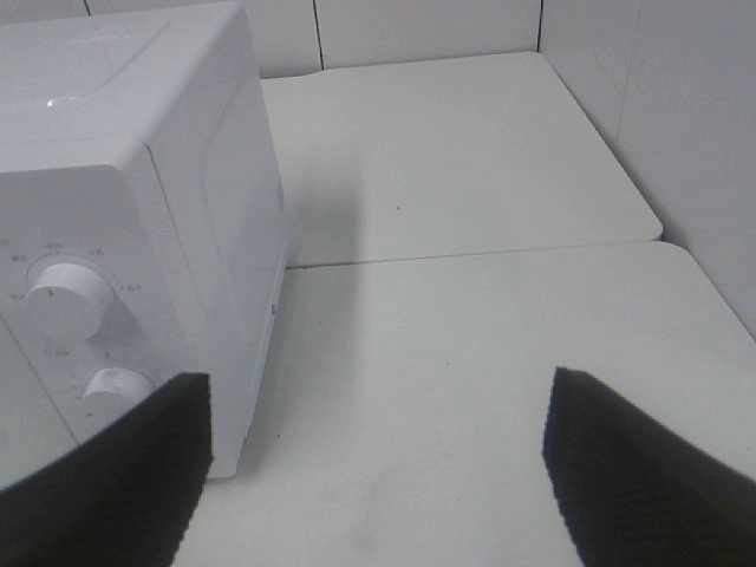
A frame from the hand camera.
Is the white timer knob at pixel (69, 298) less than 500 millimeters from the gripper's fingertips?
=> Yes
